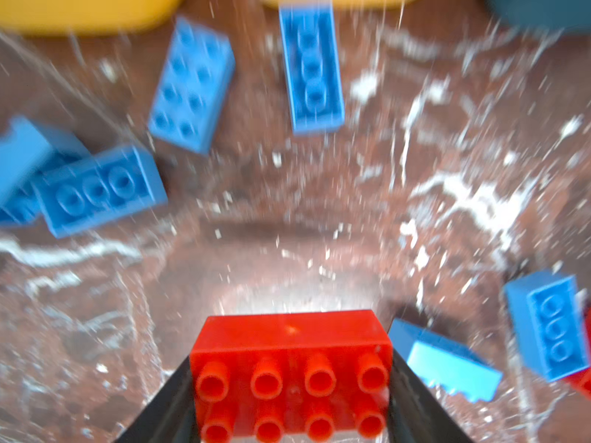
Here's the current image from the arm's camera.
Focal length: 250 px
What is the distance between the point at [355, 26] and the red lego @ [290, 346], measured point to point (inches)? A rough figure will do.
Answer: Somewhere around 8in.
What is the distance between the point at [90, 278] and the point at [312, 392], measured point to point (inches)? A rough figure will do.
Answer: Somewhere around 7in.
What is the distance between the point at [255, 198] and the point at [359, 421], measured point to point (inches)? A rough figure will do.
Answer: Somewhere around 5in.
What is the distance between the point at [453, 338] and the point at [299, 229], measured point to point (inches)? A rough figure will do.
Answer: Somewhere around 6in.
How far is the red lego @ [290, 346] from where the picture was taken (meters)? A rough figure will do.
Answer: I'd estimate 0.08m.
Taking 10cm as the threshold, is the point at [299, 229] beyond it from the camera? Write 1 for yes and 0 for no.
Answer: 1
